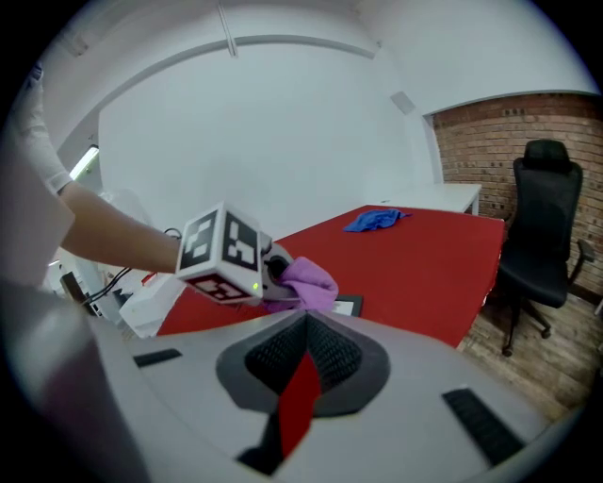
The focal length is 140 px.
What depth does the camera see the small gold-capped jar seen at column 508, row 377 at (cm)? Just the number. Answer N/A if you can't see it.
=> N/A
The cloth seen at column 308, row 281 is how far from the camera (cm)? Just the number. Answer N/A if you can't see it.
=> 23.0
